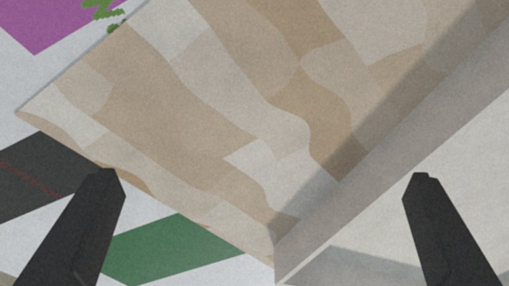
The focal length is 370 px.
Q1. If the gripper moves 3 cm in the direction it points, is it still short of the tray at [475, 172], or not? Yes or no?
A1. yes

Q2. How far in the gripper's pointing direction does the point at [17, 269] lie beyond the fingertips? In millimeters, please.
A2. approximately 43 mm

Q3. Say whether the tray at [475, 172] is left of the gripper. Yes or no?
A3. no

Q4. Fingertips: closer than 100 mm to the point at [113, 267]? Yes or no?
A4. no

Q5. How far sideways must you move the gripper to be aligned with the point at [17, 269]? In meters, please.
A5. left: 0.177 m

